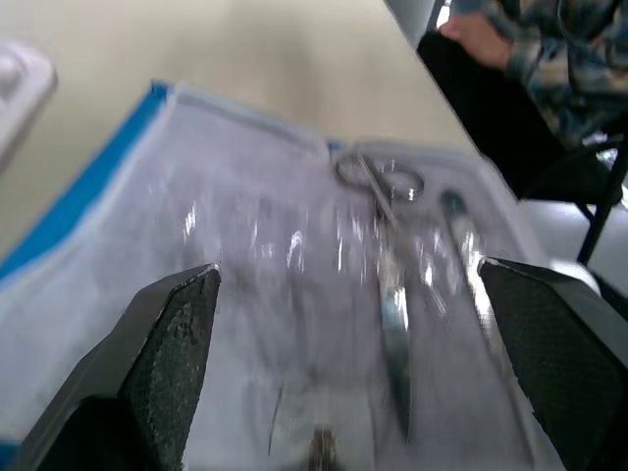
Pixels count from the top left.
Let me check the distance from the scissors at [385, 259] to the point at [266, 178]. Answer in cm. A rough figure will do. Just the number.

7

Along the viewing direction, how far away is the point at [266, 178]? Answer in cm. A rough figure will do. Just the number.

18

Which sits in front relative to the camera, the scissors at [385, 259] or the point at [512, 65]?

scissors at [385, 259]

What depth would a depth sensor at the camera report for the point at [51, 114]? Answer in cm. A rough figure will do. Just the number.

20

What depth does the camera see the point at [297, 227] at? Answer in cm. A rough figure will do. Just the number.

16

distance from camera to the point at [395, 263]? Answer in cm. A rough figure will do. Just the number.

15

